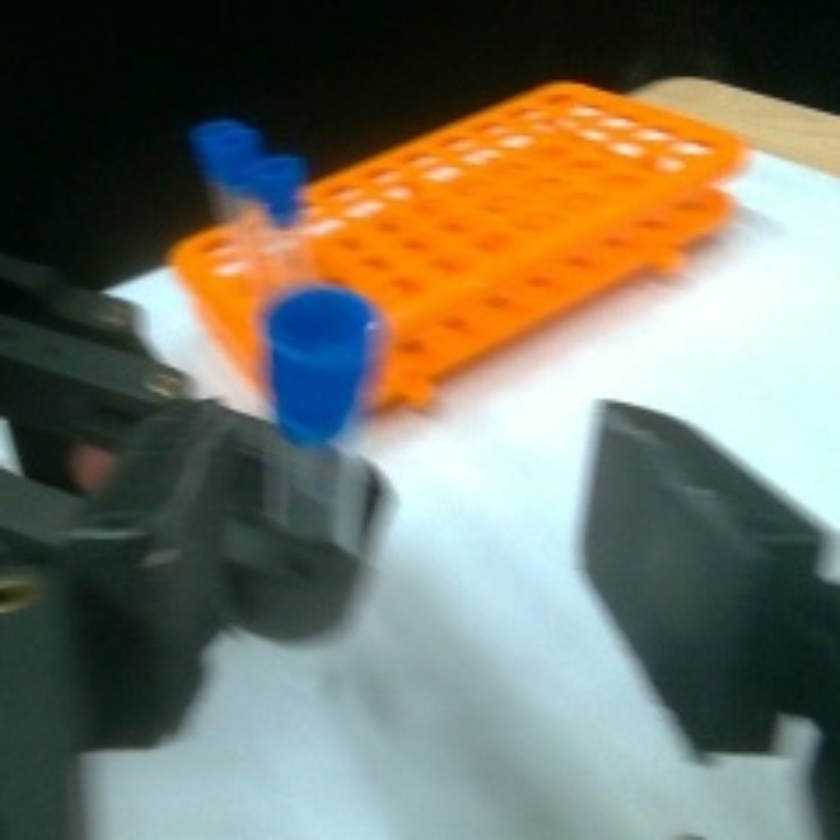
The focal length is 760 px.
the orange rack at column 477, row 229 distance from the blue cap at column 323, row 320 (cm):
24
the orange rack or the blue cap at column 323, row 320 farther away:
orange rack
